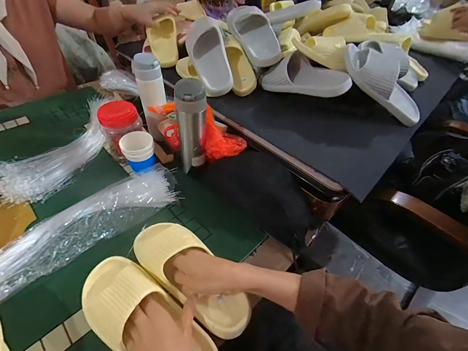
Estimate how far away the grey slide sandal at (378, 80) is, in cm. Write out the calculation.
Edges: (347, 44), (416, 123)
Physical size ≈ 26.2 cm
Size in the image = √((416 - 347)² + (123 - 44)²) = 105 px
Focal length ≈ 240 px
Depth = focal length × physical size / size in the image = 240 × 26.2 / 105 = 59.9 cm
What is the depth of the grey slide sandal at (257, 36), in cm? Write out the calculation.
Edges: (240, 6), (269, 66)
Physical size ≈ 20.4 cm
Size in the image = √((269 - 240)² + (66 - 6)²) = 67 px
Depth = focal length × physical size / size in the image = 240 × 20.4 / 67 = 73.1 cm
